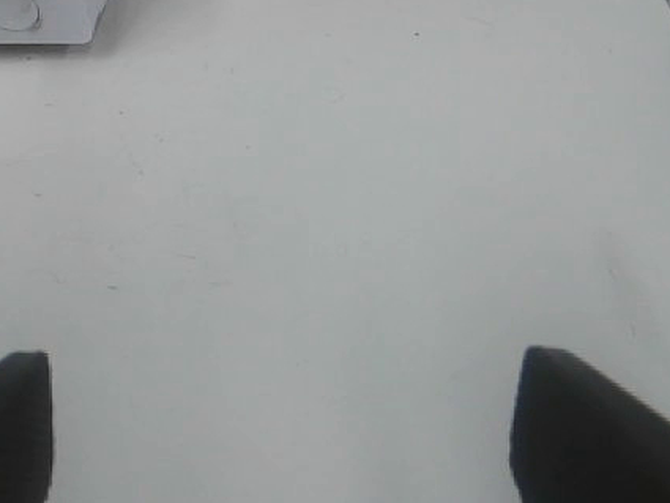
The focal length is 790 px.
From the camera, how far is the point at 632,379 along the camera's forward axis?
0.396 meters

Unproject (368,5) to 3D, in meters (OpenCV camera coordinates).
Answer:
(0.024, -0.178, 0.564)

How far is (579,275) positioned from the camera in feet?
1.415

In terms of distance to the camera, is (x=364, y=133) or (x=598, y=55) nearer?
(x=364, y=133)

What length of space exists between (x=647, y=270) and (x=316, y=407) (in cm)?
19.5

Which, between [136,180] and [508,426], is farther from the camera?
[136,180]

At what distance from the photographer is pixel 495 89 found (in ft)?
1.694

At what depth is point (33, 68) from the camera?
50.9cm

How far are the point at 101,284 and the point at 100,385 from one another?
59 mm

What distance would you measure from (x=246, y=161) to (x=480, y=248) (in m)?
0.145

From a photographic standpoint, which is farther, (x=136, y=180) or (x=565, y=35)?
(x=565, y=35)

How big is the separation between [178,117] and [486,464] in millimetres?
273

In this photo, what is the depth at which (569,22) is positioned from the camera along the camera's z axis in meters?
0.560

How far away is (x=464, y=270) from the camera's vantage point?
43.0 centimetres

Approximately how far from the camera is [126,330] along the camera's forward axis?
0.398 meters

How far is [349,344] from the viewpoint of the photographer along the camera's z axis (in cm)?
39.9

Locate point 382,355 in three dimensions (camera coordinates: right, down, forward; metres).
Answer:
(0.023, 0.051, 0.397)

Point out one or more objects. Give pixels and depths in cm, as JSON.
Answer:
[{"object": "button", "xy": [13, 2], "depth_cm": 47.1}]
